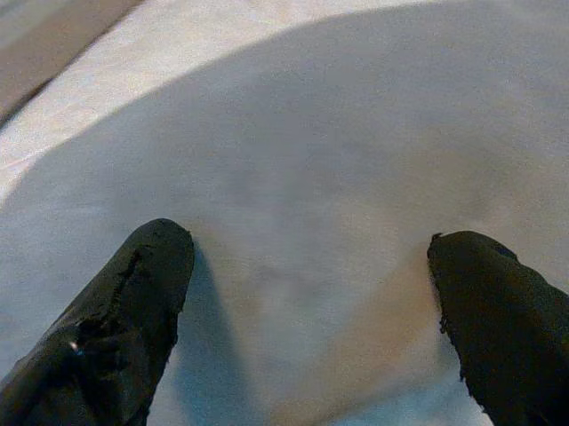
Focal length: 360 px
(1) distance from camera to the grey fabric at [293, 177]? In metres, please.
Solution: 0.12
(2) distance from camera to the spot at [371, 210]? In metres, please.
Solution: 0.11
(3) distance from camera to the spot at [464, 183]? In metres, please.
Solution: 0.11
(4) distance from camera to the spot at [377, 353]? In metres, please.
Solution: 0.09
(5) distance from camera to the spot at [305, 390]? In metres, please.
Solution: 0.09
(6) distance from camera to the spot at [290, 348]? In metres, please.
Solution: 0.10
